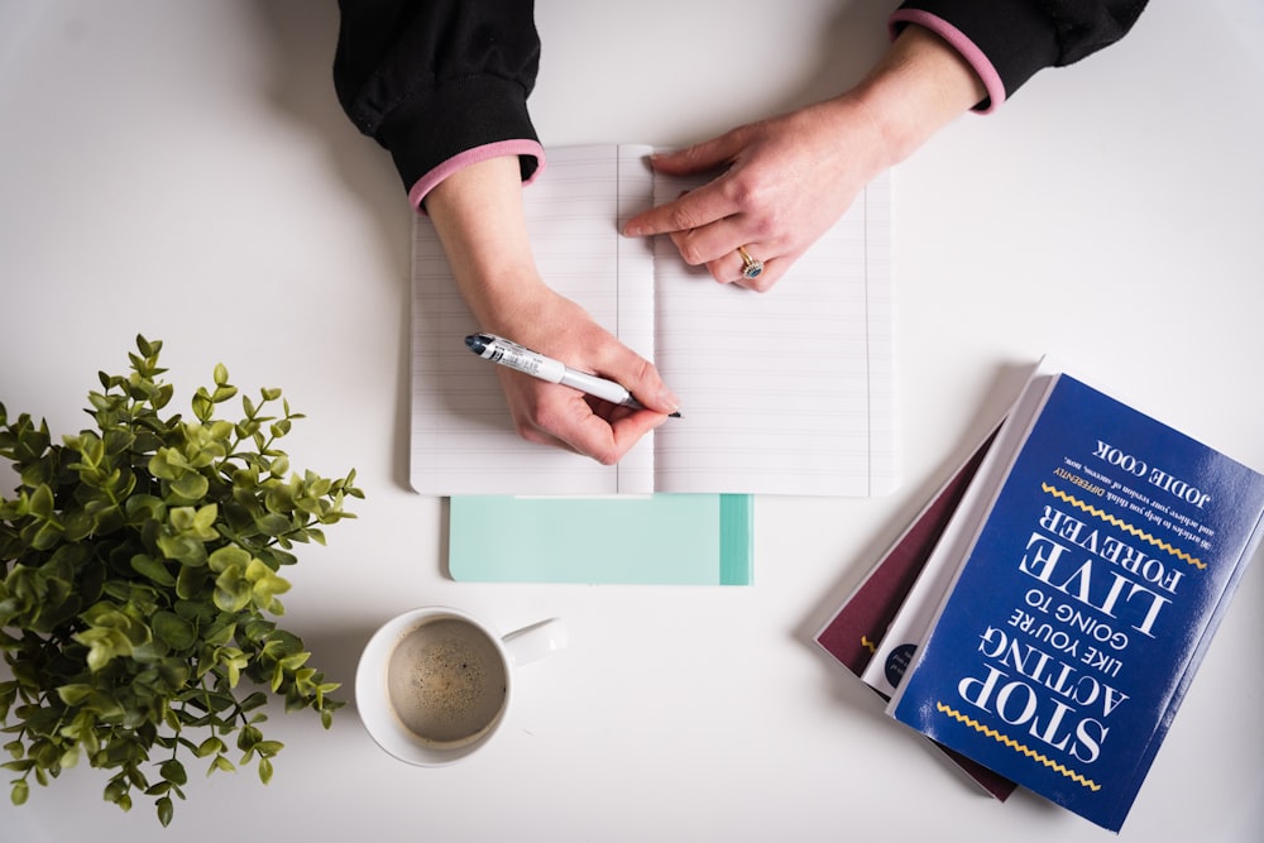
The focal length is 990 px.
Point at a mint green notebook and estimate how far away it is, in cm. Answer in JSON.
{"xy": [602, 540], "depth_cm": 61.1}
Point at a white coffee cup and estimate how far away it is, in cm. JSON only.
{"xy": [444, 680], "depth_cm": 56.8}
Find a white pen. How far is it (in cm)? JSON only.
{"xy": [549, 369], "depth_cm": 54.5}
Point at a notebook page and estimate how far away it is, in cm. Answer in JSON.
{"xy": [574, 272], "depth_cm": 62.2}
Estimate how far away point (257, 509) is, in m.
0.457
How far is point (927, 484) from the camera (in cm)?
61.5
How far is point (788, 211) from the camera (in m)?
0.590
